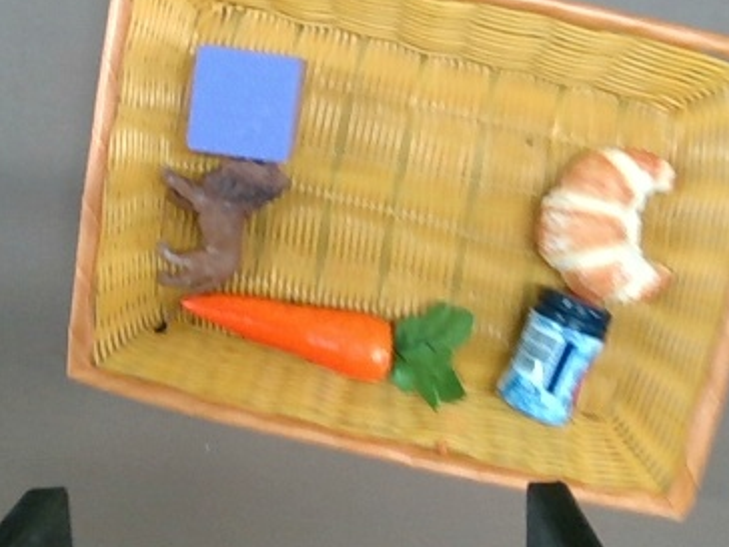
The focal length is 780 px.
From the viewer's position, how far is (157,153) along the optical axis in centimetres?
49.6

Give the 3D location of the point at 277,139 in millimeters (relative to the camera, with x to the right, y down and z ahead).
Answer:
(-51, -78, 446)

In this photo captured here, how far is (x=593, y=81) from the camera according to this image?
1.580ft

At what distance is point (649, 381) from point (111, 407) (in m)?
0.364

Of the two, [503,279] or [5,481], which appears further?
[5,481]

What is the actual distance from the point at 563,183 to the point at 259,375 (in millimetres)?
228

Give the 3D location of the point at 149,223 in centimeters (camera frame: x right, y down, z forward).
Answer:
(-14.1, -3.3, 50.5)

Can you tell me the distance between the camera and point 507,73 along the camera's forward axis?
0.495 m

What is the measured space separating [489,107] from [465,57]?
0.036m

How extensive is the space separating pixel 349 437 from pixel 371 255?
0.391 ft

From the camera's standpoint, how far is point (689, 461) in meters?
0.479

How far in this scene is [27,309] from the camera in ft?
1.759

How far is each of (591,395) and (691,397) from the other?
70mm

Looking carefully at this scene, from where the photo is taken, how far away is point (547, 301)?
490 millimetres

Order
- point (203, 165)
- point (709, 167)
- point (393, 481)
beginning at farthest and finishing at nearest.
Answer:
point (393, 481) → point (203, 165) → point (709, 167)

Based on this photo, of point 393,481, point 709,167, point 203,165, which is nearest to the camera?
point 709,167

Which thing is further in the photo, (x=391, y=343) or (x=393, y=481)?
(x=393, y=481)

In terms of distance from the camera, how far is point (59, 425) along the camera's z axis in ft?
1.799

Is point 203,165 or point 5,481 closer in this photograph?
point 203,165

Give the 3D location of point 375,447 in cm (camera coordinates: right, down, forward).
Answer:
(0.7, 10.5, 48.2)

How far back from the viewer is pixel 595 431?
519 millimetres

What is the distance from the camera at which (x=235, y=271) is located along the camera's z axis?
0.506 metres

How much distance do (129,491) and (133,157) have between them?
0.784ft
